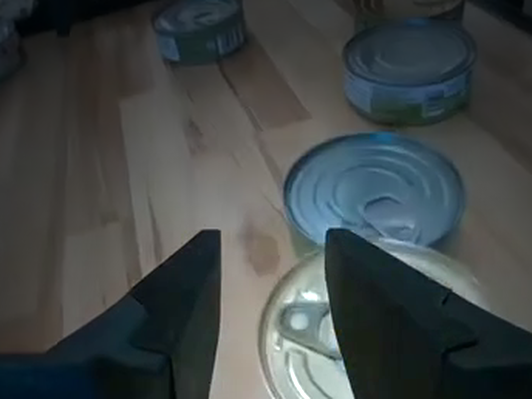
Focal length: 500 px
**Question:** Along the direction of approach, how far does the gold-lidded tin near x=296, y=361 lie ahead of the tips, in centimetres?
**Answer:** 4.7

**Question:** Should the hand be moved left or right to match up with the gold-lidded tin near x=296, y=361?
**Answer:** right

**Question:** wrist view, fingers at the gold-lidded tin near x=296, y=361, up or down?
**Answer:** down

